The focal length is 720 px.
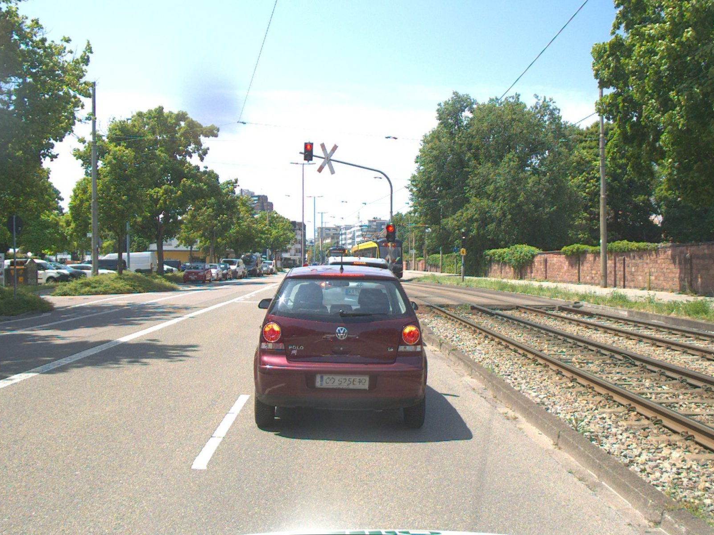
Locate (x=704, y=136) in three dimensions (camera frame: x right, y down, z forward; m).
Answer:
(10.80, -3.90, 22.56)

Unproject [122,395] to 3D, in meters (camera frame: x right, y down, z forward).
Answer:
(-2.64, 1.37, 8.09)

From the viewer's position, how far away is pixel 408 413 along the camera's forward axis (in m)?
7.01

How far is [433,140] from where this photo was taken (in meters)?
71.6

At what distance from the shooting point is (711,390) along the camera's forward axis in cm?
914

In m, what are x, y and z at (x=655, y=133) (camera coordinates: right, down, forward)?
(11.29, -4.86, 27.45)

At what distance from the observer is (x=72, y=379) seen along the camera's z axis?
909 centimetres

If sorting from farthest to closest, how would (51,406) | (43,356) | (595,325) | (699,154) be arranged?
(699,154)
(595,325)
(43,356)
(51,406)

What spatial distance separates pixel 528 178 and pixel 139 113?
36.8 m

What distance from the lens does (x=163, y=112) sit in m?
50.3

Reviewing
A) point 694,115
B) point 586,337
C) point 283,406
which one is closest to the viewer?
point 283,406

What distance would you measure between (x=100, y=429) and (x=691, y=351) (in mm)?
10607

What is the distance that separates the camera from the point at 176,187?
1985 inches

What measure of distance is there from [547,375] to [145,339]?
758 centimetres

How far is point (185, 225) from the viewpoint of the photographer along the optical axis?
62399 millimetres

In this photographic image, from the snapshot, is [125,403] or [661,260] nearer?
[125,403]

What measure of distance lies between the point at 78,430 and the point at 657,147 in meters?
29.7

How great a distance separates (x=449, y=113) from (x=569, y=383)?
66871mm

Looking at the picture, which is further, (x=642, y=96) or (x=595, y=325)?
(x=642, y=96)

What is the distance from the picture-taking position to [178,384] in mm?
8878

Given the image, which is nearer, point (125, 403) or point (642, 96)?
point (125, 403)

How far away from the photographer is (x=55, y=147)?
2421cm

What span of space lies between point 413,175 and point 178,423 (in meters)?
71.6
